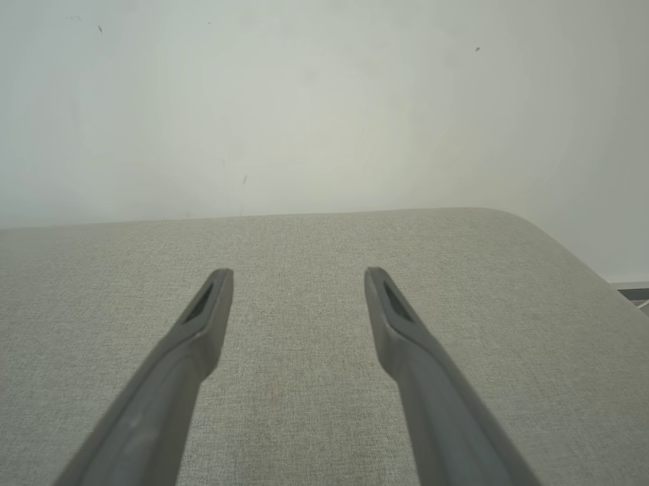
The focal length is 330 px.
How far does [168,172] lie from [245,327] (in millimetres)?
407

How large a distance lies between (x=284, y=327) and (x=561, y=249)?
0.352 m

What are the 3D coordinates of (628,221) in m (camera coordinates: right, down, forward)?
(0.613, -0.044, 0.675)

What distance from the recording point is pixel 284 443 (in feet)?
0.658

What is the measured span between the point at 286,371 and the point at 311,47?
452mm

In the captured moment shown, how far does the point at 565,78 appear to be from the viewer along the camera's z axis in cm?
52.7

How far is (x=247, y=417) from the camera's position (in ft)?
0.690

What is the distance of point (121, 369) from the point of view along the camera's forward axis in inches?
9.10

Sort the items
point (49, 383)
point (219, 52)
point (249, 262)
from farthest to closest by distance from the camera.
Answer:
point (219, 52) > point (249, 262) > point (49, 383)

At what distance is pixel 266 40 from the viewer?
47.2 centimetres

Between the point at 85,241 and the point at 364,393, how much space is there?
37.2 centimetres

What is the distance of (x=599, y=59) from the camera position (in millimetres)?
513

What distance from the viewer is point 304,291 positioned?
0.306 meters

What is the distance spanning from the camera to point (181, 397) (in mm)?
69

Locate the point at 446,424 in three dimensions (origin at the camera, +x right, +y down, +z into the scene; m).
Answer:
(0.023, 0.034, 0.063)

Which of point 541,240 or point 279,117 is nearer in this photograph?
point 541,240

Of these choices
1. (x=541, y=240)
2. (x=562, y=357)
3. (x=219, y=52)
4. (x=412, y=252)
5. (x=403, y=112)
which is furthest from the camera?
(x=403, y=112)

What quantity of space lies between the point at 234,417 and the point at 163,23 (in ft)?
1.703

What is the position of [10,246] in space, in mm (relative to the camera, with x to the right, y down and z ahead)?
(-387, 5, 377)

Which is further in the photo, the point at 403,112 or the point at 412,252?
the point at 403,112

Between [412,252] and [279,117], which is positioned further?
[279,117]

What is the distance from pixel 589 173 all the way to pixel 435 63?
36.5 cm

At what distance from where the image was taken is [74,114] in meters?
0.499
